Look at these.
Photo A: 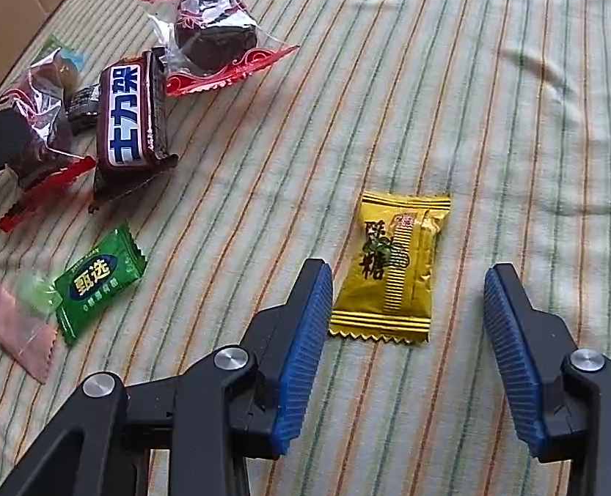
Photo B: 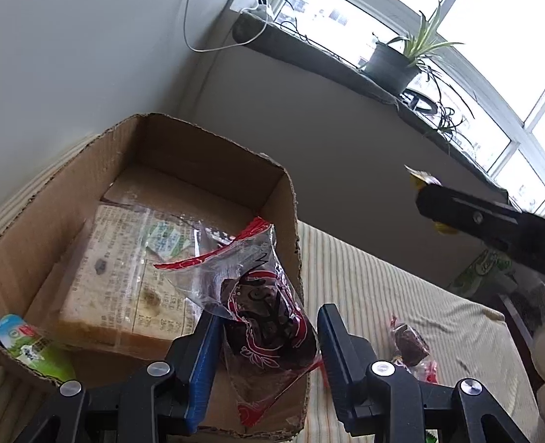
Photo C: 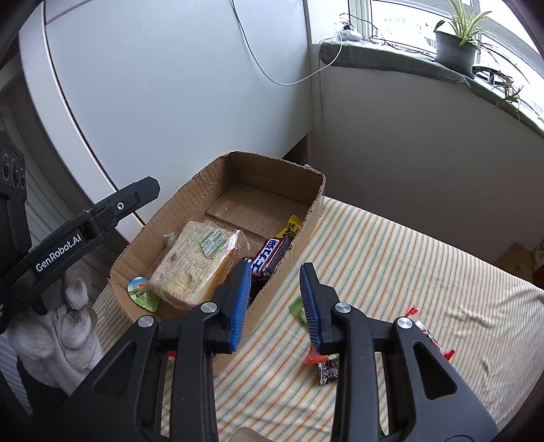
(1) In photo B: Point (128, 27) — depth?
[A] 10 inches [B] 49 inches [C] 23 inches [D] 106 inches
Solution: A
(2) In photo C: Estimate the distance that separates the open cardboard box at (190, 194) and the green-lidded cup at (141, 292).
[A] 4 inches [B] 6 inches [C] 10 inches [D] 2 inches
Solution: B
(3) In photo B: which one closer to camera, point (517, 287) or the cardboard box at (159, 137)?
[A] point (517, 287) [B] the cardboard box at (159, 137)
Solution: B
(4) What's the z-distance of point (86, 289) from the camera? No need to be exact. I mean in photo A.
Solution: 6 inches
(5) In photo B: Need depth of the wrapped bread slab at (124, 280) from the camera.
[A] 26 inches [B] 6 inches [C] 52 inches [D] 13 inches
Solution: B
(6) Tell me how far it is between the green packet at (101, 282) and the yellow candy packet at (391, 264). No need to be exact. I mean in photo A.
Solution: 4 inches
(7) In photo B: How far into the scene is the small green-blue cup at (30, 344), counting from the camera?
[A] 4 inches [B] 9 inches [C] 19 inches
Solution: A
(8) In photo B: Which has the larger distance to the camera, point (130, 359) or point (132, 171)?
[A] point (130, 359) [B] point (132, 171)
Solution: B
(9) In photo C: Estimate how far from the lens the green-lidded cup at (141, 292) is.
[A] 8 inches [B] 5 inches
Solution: A
